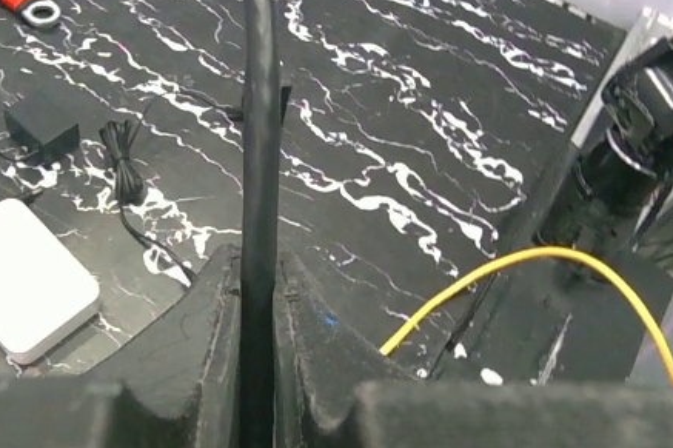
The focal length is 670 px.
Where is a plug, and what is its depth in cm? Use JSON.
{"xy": [40, 127], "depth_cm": 51.3}
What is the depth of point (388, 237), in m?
0.531
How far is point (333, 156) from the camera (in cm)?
57.1
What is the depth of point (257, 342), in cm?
11.3
